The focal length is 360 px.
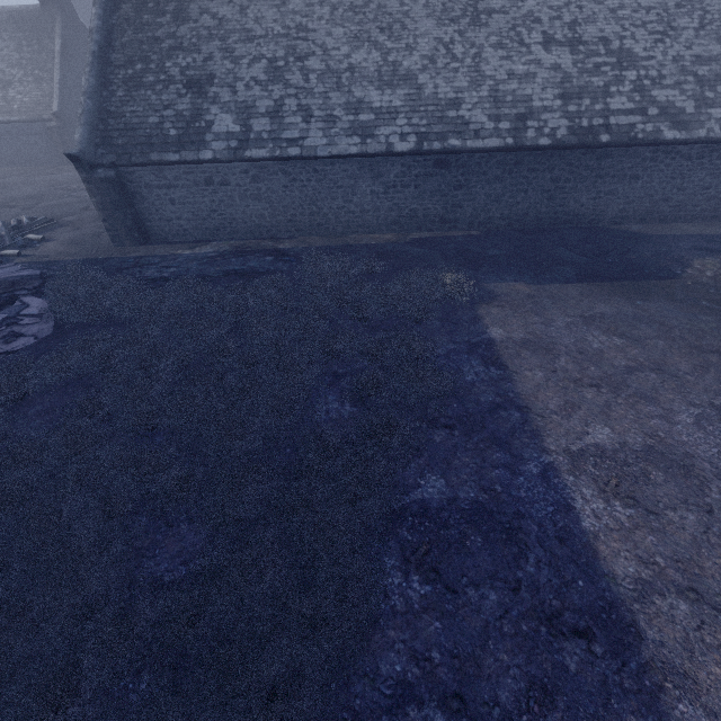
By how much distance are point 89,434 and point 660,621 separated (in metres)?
8.87

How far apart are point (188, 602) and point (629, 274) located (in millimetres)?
13498

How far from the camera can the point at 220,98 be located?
12.7 meters

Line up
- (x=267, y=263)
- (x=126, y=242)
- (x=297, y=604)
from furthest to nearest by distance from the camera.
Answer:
1. (x=126, y=242)
2. (x=267, y=263)
3. (x=297, y=604)

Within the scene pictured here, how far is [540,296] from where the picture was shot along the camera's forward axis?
33.5ft

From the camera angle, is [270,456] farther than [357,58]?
No

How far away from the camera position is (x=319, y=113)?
12531 millimetres

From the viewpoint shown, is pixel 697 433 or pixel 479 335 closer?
pixel 697 433

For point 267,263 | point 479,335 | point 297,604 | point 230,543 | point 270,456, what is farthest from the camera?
point 267,263

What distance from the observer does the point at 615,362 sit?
7984 millimetres

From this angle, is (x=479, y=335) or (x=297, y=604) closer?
(x=297, y=604)

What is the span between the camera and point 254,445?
617 centimetres

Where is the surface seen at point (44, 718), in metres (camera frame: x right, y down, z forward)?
(-3.30, 3.74, 3.77)

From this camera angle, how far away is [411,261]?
12.2m

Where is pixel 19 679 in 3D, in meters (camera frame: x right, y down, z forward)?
(-3.71, 3.48, 3.93)

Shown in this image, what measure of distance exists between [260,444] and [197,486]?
1137 mm

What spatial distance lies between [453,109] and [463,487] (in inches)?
499

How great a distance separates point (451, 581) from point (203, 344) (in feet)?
23.3

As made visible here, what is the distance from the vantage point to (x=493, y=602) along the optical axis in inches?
180

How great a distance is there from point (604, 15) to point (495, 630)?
19.1m

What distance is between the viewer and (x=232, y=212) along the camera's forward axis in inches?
541

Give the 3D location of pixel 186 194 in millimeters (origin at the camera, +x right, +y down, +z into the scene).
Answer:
(-6427, -6136, 13312)

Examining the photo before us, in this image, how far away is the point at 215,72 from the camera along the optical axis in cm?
1280
